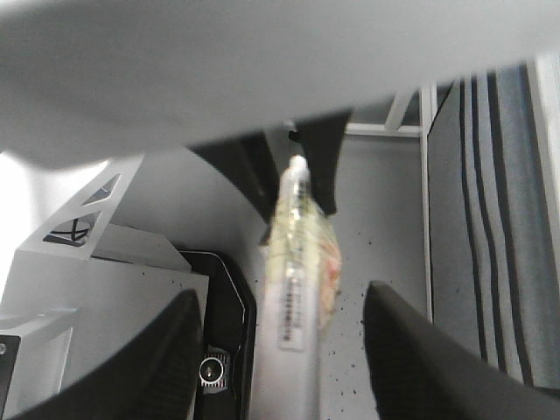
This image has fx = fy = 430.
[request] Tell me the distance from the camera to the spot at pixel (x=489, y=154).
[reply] 17.9 in.
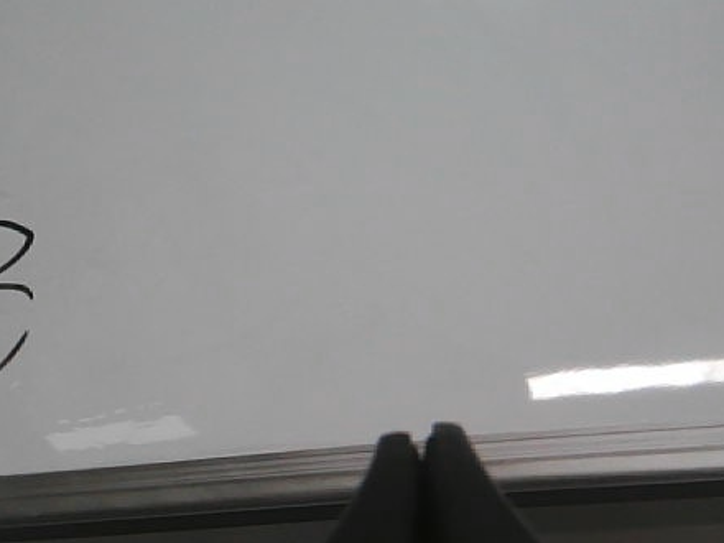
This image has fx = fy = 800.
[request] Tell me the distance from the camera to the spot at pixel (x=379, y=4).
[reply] 13.9 in.
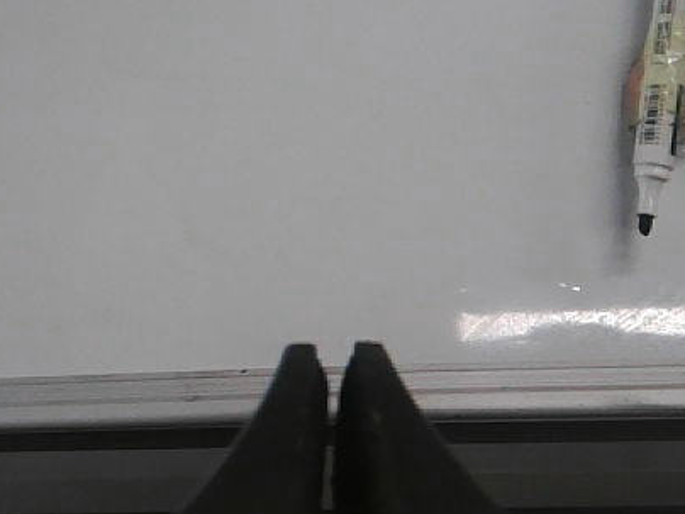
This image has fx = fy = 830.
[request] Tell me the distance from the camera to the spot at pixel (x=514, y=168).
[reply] 13.2 in.
